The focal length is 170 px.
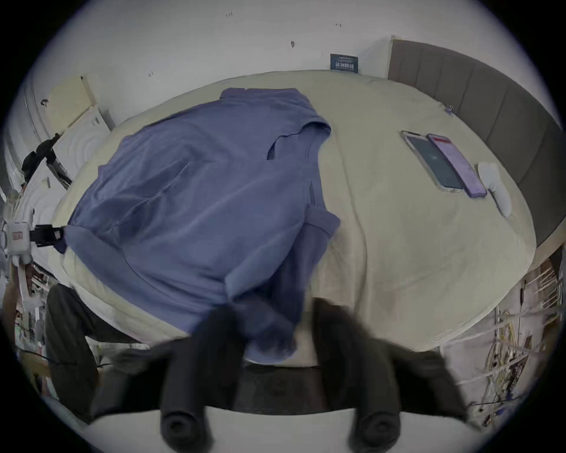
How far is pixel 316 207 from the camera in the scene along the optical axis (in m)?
0.161

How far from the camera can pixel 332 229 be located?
0.153 m

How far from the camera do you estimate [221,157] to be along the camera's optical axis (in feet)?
0.869

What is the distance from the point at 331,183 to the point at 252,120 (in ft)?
0.857

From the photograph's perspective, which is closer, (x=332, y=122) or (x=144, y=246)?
(x=144, y=246)

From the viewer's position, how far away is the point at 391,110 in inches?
10.90

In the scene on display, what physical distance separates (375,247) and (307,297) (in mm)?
74

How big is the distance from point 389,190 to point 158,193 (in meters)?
0.351

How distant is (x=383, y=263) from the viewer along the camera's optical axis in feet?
0.414

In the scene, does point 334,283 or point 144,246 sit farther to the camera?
point 144,246

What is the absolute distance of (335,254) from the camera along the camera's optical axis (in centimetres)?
13.4

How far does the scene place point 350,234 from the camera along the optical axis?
5.61 inches

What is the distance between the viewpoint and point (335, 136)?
0.223 meters

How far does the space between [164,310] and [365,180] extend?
11.50 inches

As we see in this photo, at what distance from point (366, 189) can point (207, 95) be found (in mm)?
669

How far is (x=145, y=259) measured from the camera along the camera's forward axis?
7.17 inches

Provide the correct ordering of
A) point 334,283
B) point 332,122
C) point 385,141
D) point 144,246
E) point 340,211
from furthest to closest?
point 332,122 > point 385,141 > point 144,246 > point 340,211 > point 334,283

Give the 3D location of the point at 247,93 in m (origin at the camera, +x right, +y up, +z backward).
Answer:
(-0.083, 0.314, -0.308)

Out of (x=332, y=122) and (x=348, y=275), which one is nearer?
(x=348, y=275)

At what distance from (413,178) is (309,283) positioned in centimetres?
19.2

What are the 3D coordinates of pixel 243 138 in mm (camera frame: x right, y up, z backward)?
(-75, 167, -284)

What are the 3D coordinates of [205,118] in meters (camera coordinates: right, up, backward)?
(-0.201, 0.282, -0.348)

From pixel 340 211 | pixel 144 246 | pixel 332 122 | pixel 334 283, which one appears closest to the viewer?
pixel 334 283
